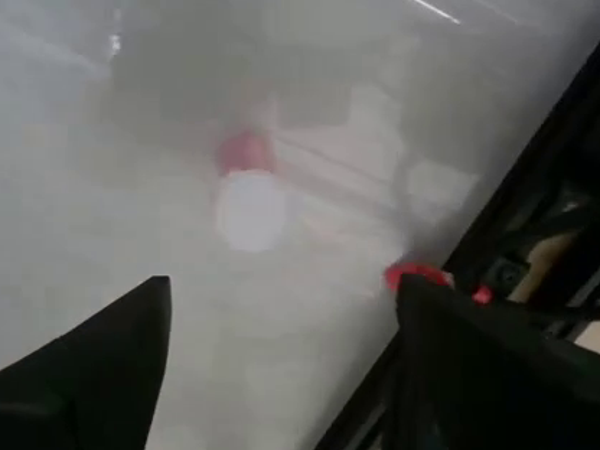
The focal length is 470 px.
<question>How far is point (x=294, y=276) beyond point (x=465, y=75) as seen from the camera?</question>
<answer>0.030 m, approximately.</answer>
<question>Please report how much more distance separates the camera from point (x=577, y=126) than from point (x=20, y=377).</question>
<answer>That's about 0.136 m.</answer>
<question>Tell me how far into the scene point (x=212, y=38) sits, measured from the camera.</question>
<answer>Estimated at 0.178 m.</answer>
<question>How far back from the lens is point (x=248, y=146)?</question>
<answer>The depth is 0.198 m.</answer>
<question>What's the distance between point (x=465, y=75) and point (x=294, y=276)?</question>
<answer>Estimated: 0.114 m.</answer>
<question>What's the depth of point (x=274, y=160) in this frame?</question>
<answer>Around 0.202 m.</answer>
